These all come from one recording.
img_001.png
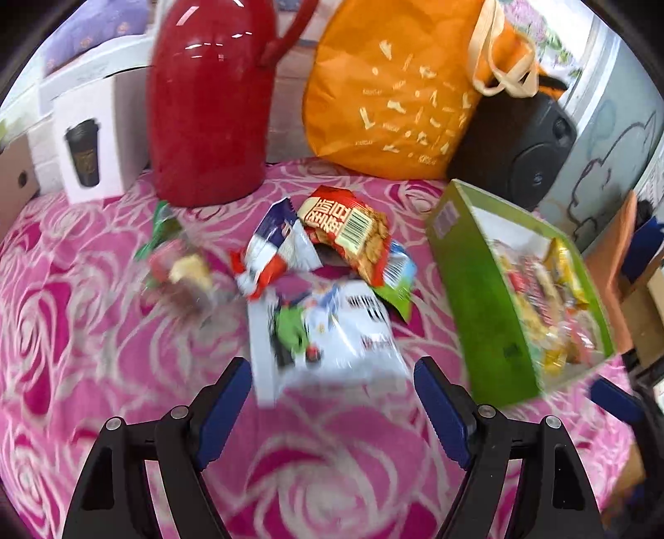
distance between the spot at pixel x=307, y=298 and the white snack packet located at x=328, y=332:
25 mm.
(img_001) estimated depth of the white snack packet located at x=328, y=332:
143 mm.
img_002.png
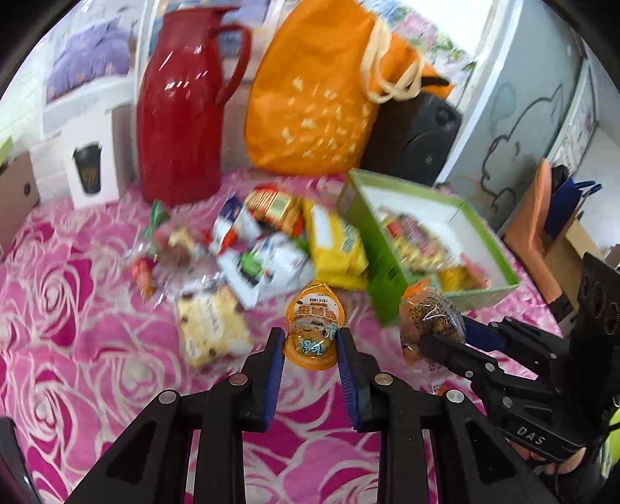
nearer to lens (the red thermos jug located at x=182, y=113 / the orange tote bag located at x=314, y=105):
The red thermos jug.
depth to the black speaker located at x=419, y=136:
323 mm.
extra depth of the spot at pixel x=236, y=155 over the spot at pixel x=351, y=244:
139 mm.
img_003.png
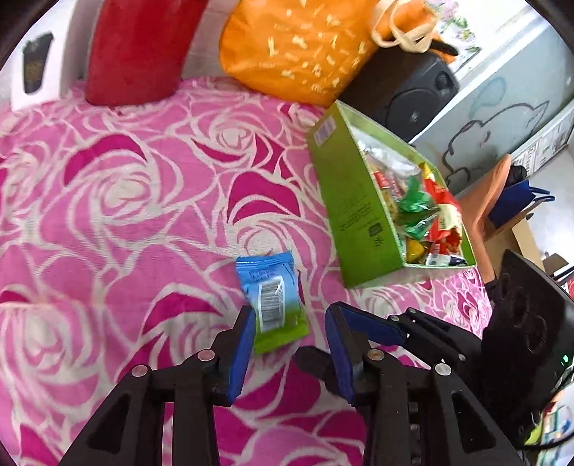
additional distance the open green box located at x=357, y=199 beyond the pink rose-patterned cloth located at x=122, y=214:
73 mm.
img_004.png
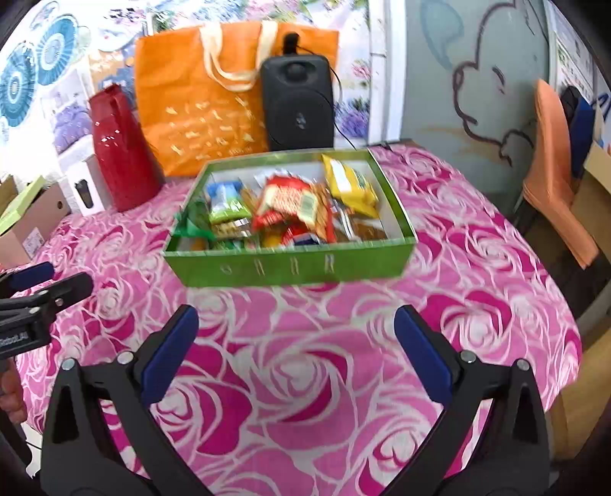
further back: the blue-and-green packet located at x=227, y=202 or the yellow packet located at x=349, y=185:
The yellow packet.
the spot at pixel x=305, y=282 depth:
269 mm.
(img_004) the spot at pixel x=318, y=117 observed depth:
365 mm.
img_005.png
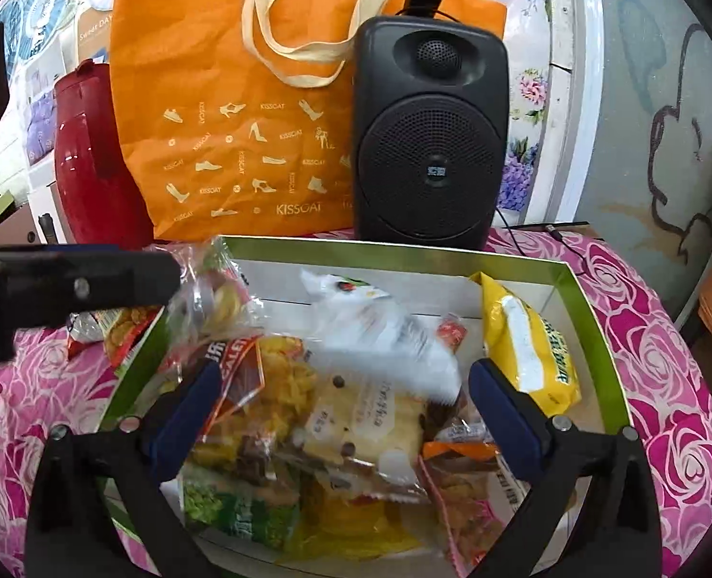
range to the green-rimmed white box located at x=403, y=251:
201 mm.
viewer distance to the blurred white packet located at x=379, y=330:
150 mm.
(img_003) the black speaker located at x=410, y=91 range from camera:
268 mm.
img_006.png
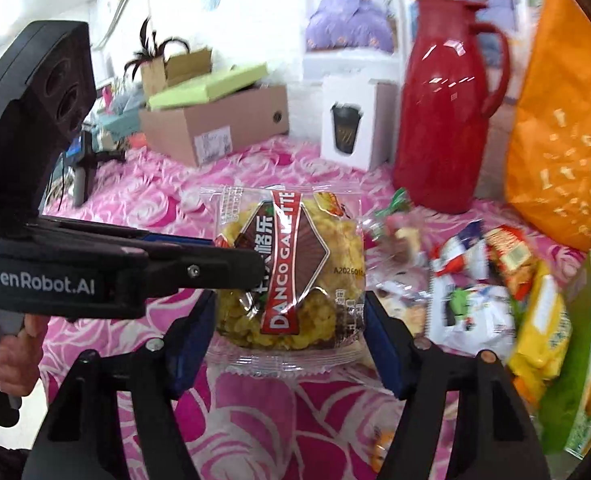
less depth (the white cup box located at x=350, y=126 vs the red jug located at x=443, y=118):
The red jug.
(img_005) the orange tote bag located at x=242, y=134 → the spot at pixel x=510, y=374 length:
302 mm.
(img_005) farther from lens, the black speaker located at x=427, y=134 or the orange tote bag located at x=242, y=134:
The orange tote bag.
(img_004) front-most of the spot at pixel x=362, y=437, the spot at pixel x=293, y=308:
The spot at pixel x=362, y=437.
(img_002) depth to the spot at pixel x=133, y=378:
144 mm.
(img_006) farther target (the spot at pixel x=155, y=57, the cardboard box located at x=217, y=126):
The spot at pixel x=155, y=57.
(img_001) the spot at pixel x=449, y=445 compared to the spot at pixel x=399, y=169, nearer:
The spot at pixel x=449, y=445.
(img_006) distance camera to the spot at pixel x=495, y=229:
198 mm.
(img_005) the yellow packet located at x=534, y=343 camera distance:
146 mm.
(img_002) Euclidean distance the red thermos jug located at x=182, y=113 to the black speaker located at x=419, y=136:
359 mm.
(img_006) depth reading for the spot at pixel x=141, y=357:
62 mm.
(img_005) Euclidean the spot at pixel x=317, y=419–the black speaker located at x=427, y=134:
193 mm.
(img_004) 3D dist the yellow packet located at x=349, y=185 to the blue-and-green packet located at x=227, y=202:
162 mm.
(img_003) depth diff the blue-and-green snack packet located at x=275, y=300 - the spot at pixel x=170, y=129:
-42 mm.
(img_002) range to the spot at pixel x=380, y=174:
414 mm.
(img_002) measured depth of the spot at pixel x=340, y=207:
347 mm.
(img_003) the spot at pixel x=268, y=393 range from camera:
123 mm.
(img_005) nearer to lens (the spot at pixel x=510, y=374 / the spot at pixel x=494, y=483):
The spot at pixel x=494, y=483.
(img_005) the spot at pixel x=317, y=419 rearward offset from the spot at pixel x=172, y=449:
63 mm.
